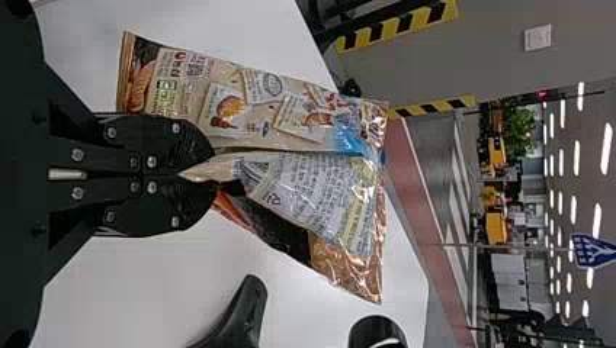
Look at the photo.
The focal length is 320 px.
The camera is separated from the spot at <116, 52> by 0.9 feet.
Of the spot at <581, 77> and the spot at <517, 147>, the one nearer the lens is the spot at <581, 77>.
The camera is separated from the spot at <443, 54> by 6.5 feet.
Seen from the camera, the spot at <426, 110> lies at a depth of 7.6 feet.
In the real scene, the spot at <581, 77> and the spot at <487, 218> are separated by 16.1 feet, point to point.
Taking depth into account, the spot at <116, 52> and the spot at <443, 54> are 6.9 feet apart.
